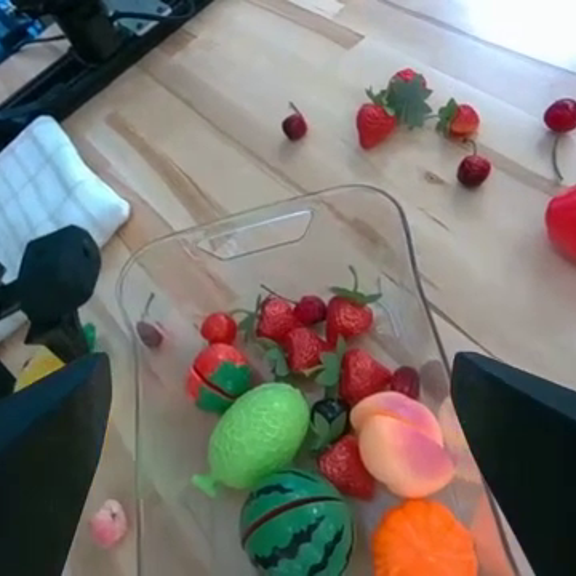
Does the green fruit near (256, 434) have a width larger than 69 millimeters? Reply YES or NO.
NO.
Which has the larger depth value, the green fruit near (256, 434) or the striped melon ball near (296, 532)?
The green fruit.
